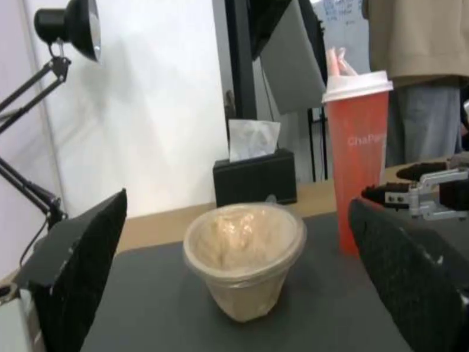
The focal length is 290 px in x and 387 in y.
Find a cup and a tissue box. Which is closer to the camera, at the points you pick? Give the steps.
Cup: at (355, 99), depth: about 35.8 cm
Tissue box: at (245, 181), depth: about 68.2 cm
Comparison: 35.8 < 68.2
Closer: cup
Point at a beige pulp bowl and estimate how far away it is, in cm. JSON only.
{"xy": [243, 248], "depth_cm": 42.8}
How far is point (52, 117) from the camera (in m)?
0.841
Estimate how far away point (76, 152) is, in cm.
85.4
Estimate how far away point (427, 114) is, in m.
1.095
